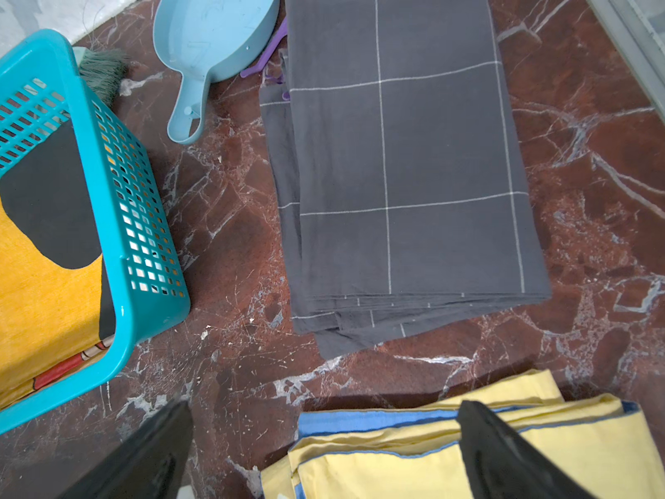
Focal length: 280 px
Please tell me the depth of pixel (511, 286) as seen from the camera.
19.7 cm
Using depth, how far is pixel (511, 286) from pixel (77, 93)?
34.3 cm
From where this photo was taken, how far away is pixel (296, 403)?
24.6 cm
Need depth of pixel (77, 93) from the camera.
20.5 cm
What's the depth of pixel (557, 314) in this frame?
21.3 cm
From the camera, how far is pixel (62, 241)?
28.2 cm
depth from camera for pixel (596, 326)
20.7 cm
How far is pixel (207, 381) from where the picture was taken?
26.6 cm
